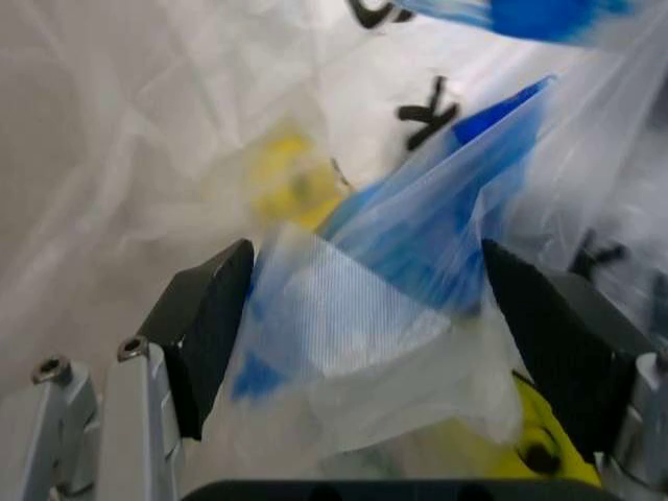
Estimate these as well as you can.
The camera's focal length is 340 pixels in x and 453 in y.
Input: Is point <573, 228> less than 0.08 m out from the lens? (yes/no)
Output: no
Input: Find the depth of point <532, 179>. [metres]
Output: 0.177 m
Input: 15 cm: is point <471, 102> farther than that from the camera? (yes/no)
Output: yes
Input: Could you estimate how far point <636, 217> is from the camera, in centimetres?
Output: 15.6 cm
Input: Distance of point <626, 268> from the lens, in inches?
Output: 6.2 in
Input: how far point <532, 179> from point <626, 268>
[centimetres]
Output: 5.2 cm
